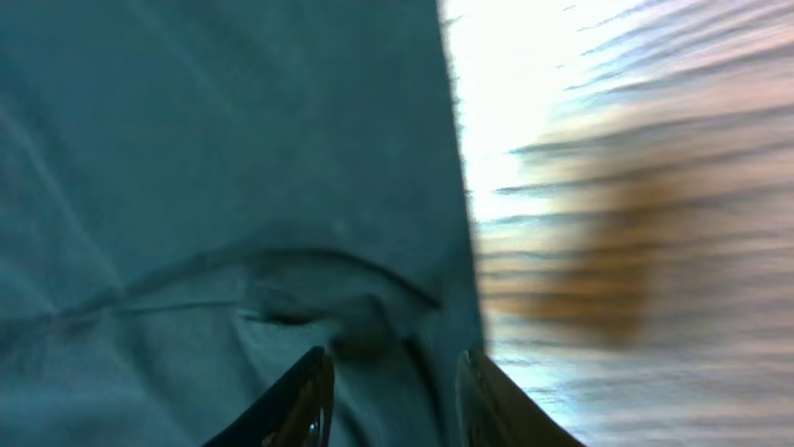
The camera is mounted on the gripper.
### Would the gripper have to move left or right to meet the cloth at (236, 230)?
Relative to the end effector, the cloth at (236, 230) falls on the left.

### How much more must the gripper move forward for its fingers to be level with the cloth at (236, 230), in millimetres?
Along the tool axis, the cloth at (236, 230) sits beyond the tool tip by 56 millimetres.

